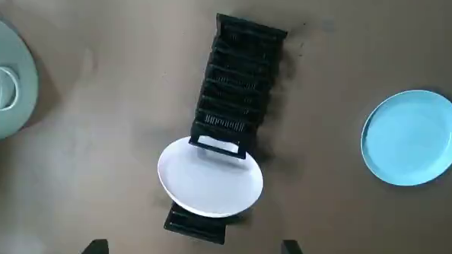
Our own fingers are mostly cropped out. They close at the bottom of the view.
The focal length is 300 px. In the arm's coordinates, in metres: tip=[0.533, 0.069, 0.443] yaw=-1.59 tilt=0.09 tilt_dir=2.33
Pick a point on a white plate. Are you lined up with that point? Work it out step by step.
White plate: at (211, 179)
Spot straight below the gripper: (223, 130)
Offset right in the picture ~ -0.022 m
Offset up in the picture ~ -0.084 m
Picture right, in the arm's axes = (cos(yaw), sin(yaw)) = (cos(-1.59), sin(-1.59)) = (-0.019, -1.000)
Picture up, in the arm's axes = (-sin(yaw), cos(yaw)) = (1.000, -0.019)
Move = offset right * picture right + offset up * picture up = -0.022 * (-0.019, -1.000) + (-0.084) * (1.000, -0.019) = (-0.084, 0.024) m
Goal = tip + move = (0.533, 0.069) + (-0.084, 0.024) = (0.449, 0.093) m
Length of the move = sqrt((-0.084)**2 + 0.024**2) = 0.087 m
Lined up (within 0.02 m)? 0.087 >= 0.02, so no
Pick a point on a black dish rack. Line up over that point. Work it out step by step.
Black dish rack: at (239, 70)
Spot straight below the gripper: (223, 130)
Offset right in the picture ~ 0.027 m
Offset up in the picture ~ 0.109 m
Picture right, in the arm's axes = (cos(yaw), sin(yaw)) = (cos(-1.59), sin(-1.59)) = (-0.019, -1.000)
Picture up, in the arm's axes = (-sin(yaw), cos(yaw)) = (1.000, -0.019)
Move = offset right * picture right + offset up * picture up = 0.027 * (-0.019, -1.000) + 0.109 * (1.000, -0.019) = (0.108, -0.029) m
Goal = tip + move = (0.533, 0.069) + (0.108, -0.029) = (0.641, 0.040) m
Length of the move = sqrt(0.108**2 + (-0.029)**2) = 0.112 m
Lined up to begin with (within 0.02 m)? 0.112 >= 0.02, so no
